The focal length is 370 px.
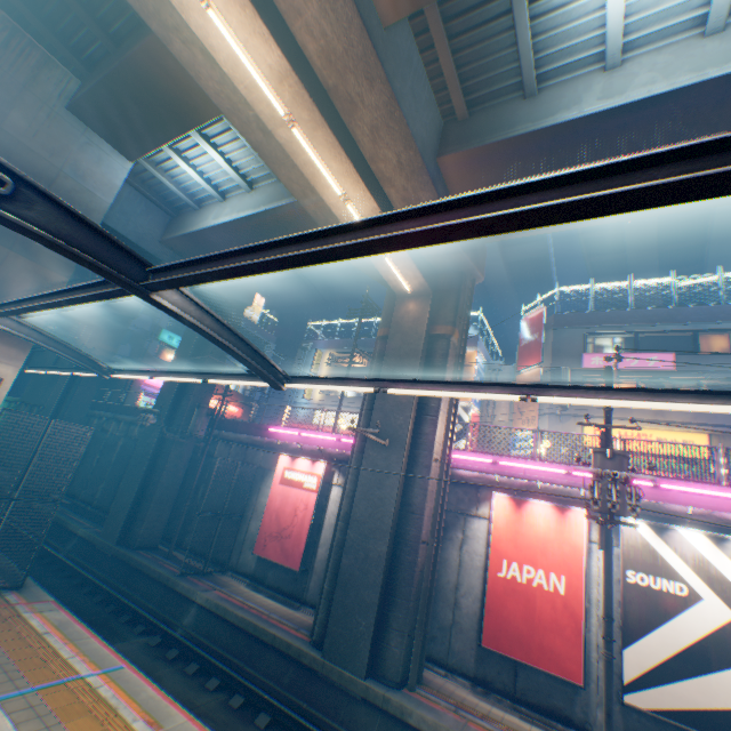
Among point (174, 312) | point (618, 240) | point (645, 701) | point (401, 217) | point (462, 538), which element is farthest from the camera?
point (618, 240)

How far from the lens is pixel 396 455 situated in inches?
480

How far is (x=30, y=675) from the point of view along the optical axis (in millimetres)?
7297

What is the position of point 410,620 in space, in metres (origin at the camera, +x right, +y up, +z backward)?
(1.33, -7.55, -10.81)

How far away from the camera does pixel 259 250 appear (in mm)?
4004

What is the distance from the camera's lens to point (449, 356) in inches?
531

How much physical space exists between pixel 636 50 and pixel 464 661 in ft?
55.8

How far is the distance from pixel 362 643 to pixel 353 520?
3.29 meters

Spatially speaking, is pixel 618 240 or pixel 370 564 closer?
pixel 370 564

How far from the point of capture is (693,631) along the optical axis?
890cm

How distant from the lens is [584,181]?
7.91 ft

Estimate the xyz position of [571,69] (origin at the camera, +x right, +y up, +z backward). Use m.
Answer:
(5.09, 7.32, -9.02)

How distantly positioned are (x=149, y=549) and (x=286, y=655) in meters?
10.2

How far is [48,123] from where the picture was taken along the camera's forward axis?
1105 centimetres

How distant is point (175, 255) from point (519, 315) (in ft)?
139

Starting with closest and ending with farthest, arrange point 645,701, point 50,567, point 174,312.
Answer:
point 174,312 < point 645,701 < point 50,567

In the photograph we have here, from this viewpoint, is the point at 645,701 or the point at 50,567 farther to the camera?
the point at 50,567

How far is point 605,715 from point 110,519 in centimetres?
2086

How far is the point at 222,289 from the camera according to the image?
2055 centimetres

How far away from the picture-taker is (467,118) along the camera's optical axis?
10.3 meters

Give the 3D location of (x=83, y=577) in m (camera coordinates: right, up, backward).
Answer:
(-11.98, -9.02, -15.55)

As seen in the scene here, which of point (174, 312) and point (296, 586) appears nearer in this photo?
point (174, 312)

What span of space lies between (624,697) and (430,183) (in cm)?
1405
